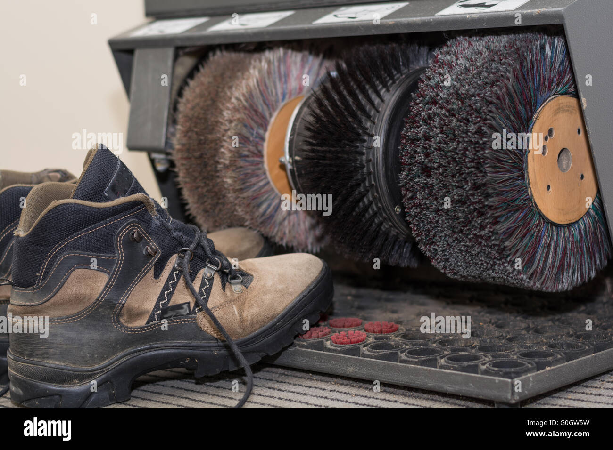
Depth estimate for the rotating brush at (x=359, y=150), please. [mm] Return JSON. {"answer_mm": 979}
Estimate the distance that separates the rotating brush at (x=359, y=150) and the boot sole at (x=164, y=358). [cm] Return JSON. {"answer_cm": 27.1}
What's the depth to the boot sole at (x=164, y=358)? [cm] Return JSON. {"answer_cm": 90.3}
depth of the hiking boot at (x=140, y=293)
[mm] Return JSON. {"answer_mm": 888}
